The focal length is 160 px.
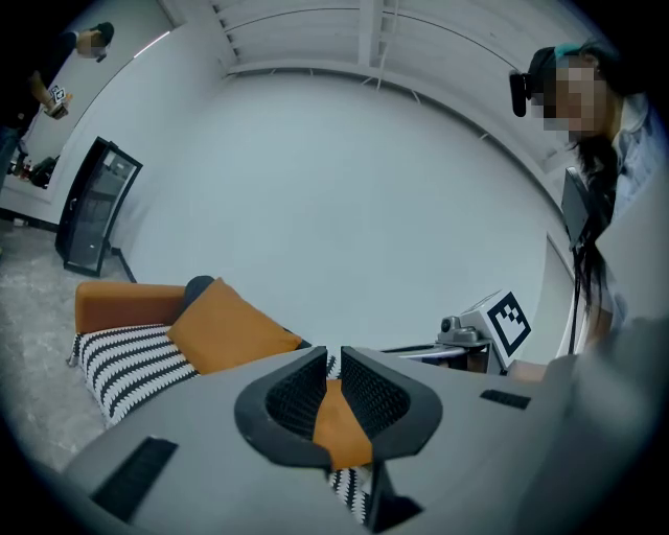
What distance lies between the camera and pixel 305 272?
792 mm

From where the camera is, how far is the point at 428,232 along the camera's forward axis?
2.567ft

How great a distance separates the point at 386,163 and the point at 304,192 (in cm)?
52.8

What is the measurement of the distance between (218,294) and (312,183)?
0.774m

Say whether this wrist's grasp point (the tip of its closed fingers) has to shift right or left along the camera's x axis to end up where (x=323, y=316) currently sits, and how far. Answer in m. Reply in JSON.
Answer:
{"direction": "left", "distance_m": 0.074}

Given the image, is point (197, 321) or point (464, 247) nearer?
point (197, 321)

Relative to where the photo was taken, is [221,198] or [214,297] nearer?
[214,297]

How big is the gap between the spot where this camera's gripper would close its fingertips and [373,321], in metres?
0.691

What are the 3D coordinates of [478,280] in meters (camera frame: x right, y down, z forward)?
(0.822, 0.064, 0.741)

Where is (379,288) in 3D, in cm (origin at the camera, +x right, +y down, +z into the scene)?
(21.3, 9.6, 76.4)

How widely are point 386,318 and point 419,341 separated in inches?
8.87

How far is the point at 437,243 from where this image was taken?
2.536 feet

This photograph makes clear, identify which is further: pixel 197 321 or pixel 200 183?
pixel 200 183

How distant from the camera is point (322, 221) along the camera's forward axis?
0.818 m

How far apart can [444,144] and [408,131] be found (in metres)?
0.289

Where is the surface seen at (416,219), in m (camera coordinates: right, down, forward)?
(0.435, -0.272, 0.793)

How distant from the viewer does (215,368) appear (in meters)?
0.465

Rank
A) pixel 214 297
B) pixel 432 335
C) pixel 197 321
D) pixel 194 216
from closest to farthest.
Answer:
pixel 197 321 → pixel 214 297 → pixel 432 335 → pixel 194 216

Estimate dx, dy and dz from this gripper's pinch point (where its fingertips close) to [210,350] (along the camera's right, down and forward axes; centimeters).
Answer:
(-51.9, 27.6, 38.9)

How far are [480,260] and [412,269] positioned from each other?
469 mm

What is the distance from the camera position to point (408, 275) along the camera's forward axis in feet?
2.508

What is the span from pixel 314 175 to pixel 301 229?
0.354 m

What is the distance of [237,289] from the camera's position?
31.25 inches

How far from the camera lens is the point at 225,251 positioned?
2.707ft

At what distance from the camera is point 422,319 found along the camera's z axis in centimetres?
73.7

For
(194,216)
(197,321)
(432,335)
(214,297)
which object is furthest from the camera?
(194,216)

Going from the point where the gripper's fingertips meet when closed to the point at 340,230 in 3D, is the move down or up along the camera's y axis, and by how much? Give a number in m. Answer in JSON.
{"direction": "up", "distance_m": 0.257}
